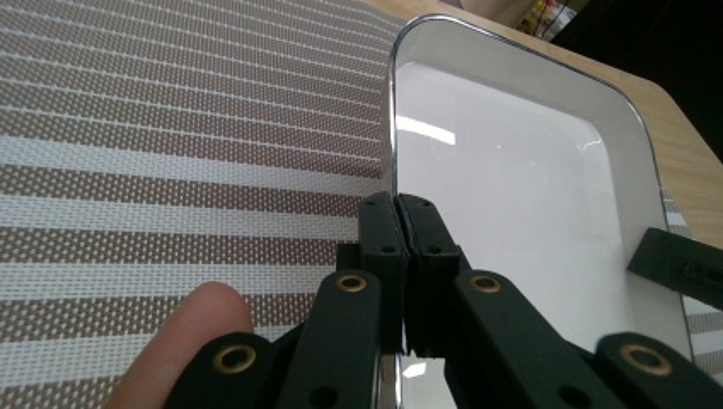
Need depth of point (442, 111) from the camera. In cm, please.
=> Point (442, 111) lies at roughly 17.9 cm from the camera.
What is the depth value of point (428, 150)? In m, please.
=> Point (428, 150) is at a depth of 0.168 m.
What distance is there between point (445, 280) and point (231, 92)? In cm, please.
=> The straight-line distance between point (445, 280) and point (231, 92) is 14.2 cm.
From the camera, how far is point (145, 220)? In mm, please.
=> In camera coordinates, point (145, 220) has a depth of 129 mm.
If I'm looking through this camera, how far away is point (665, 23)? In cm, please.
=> The depth of point (665, 23) is 102.7 cm.
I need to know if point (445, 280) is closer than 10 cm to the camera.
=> Yes.
